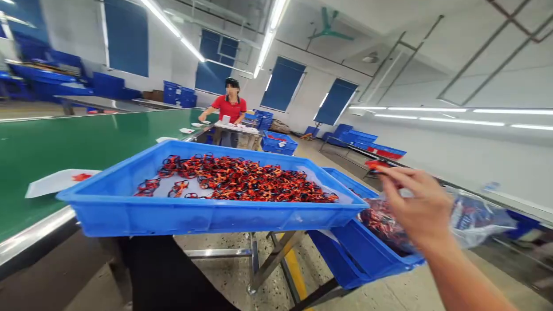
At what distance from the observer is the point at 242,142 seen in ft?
10.915

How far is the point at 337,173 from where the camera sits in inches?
41.88

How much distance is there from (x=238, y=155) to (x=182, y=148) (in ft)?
0.786

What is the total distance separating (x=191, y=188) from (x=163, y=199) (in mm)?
189

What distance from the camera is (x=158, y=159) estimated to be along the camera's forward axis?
1.550ft

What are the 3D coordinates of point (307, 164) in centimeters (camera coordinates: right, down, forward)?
(15.5, 5.9, 71.0)

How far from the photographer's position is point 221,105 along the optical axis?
1711 mm

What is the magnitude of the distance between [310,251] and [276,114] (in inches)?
279.04

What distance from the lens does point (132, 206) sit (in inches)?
9.61

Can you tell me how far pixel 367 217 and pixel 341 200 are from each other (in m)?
0.158

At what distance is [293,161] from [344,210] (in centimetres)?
37.9

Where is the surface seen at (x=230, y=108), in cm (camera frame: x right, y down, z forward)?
(-59.3, -80.7, 174.4)

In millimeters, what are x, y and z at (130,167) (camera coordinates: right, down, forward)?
(-370, 39, 327)

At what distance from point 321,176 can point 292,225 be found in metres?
0.282

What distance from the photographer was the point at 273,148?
1725 millimetres

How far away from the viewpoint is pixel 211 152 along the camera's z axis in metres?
0.588

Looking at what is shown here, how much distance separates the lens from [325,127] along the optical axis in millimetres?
7965

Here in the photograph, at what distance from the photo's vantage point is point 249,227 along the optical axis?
361 mm
